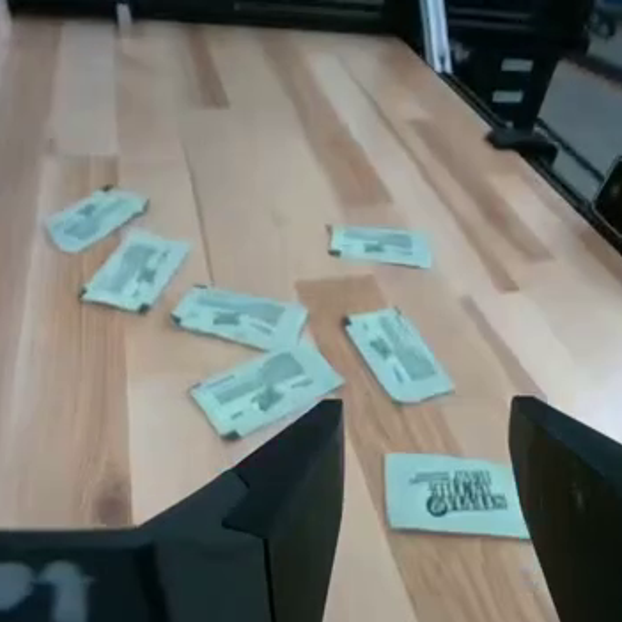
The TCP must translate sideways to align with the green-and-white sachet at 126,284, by 14.1 centimetres to the left.
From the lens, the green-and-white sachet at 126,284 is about 29.3 centimetres away.
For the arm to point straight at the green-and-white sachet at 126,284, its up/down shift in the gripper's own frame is 2.6 centimetres down.
